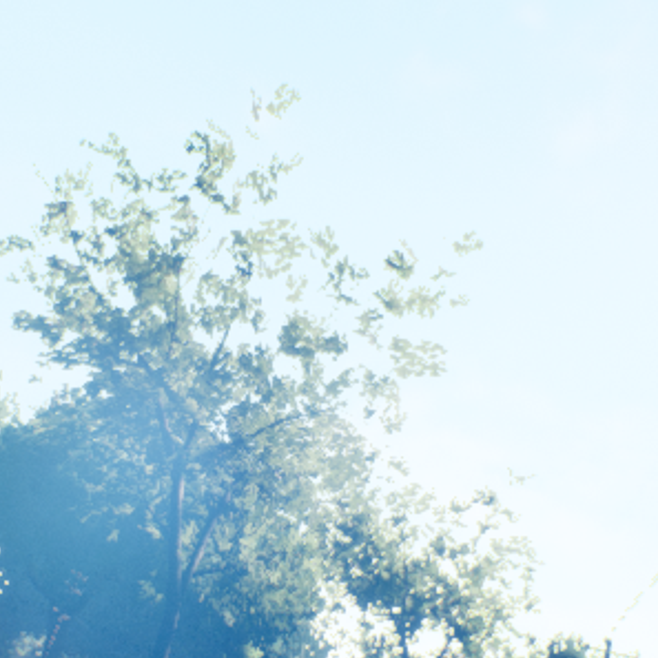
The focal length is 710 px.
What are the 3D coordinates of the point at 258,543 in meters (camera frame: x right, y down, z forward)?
(-7.99, 23.62, 73.66)

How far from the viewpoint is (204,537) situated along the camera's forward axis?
83.9 feet

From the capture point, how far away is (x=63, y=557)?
211 ft

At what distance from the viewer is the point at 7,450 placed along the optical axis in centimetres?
7019

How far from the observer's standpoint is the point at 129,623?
6819cm

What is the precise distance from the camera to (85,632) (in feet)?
233

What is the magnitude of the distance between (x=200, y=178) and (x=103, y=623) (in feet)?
205

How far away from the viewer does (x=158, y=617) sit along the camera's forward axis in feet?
230

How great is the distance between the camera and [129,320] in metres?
24.7

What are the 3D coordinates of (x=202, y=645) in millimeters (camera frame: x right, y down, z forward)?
(-13882, 34510, 71422)

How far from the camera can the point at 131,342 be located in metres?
25.3

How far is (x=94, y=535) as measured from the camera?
208ft

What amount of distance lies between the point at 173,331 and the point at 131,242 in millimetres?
3507

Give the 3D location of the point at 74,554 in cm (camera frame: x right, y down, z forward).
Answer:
(-2454, 2176, 6304)
